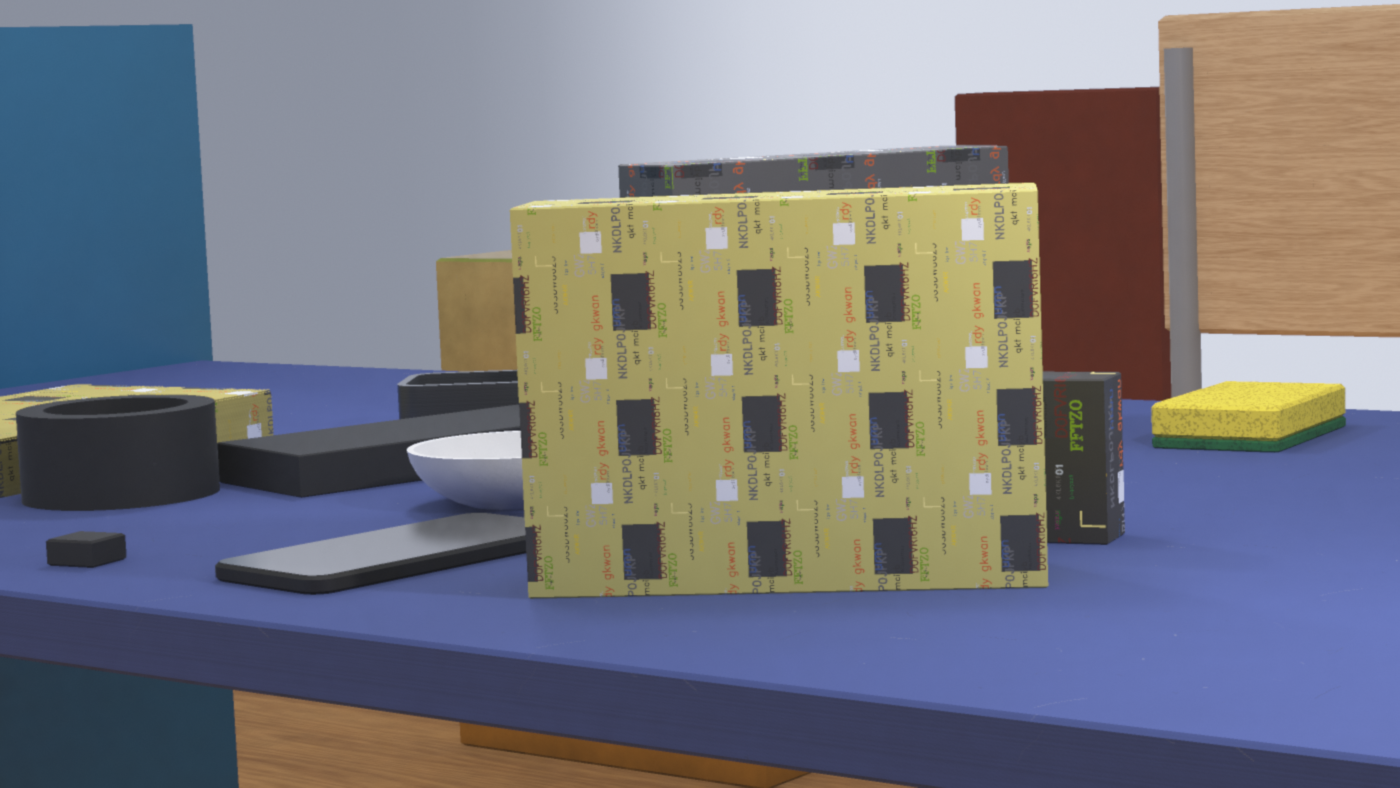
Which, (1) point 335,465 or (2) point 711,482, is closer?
(2) point 711,482

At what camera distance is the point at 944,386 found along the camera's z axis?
3.734 feet

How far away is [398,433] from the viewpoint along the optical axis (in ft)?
5.089

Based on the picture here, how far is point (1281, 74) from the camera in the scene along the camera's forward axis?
253.6cm

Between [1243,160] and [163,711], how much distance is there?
1.072 metres

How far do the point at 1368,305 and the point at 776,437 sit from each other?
4.855ft

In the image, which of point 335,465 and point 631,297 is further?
point 335,465

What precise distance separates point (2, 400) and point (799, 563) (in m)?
0.733

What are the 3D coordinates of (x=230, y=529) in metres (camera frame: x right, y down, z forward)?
(-0.228, 0.066, 1.384)

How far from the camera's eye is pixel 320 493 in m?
1.486

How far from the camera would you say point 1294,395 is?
1.541 metres

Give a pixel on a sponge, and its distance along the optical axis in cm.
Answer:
[1248, 416], 150.1 cm

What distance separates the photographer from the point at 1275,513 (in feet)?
4.275

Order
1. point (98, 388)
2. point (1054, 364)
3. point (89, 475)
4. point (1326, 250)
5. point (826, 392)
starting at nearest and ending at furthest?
1. point (826, 392)
2. point (89, 475)
3. point (98, 388)
4. point (1326, 250)
5. point (1054, 364)

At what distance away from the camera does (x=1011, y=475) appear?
1.139 meters

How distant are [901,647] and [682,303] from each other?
0.185m

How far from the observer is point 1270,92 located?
2544 mm

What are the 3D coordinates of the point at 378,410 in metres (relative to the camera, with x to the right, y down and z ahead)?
(-0.210, 0.011, 1.861)
